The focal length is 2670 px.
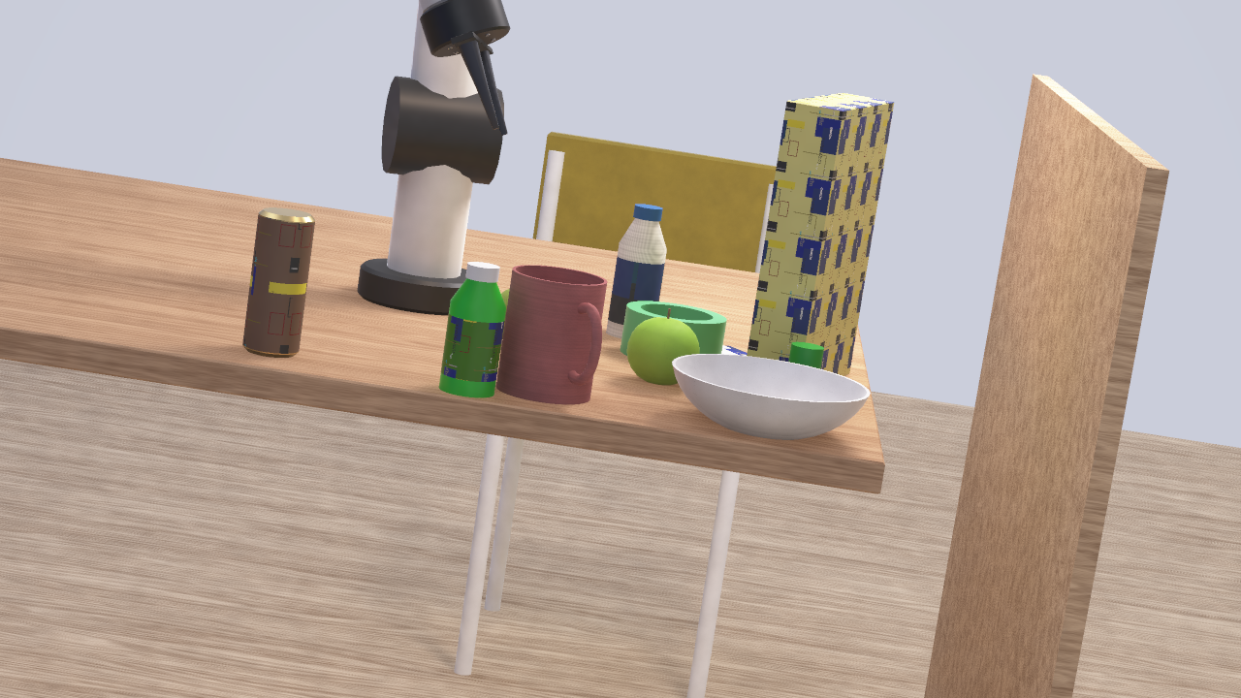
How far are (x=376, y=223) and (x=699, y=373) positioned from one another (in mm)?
931

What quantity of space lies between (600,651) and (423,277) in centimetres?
184.2

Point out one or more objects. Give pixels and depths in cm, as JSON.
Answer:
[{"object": "can", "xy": [278, 282], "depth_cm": 247.5}, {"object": "box", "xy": [820, 227], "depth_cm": 261.5}]

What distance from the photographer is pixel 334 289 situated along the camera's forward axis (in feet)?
9.45

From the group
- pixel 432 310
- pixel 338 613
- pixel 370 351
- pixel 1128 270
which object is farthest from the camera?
pixel 338 613

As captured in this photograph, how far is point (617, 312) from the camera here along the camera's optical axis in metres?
2.84

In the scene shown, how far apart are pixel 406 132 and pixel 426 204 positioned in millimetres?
83

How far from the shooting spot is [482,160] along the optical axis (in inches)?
110.73

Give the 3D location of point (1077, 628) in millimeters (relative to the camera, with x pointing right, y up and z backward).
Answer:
(417, -255, -2436)

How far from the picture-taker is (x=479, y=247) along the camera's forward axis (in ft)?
10.83

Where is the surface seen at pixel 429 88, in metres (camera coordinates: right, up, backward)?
(-0.200, 0.273, -2.806)

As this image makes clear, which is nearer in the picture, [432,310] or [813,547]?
[432,310]

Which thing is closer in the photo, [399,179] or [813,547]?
[399,179]

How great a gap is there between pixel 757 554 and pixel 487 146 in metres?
2.66

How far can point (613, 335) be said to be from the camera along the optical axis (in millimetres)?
2847

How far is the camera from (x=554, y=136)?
456.1cm

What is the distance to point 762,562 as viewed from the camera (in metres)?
5.30

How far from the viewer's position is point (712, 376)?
255.4 centimetres
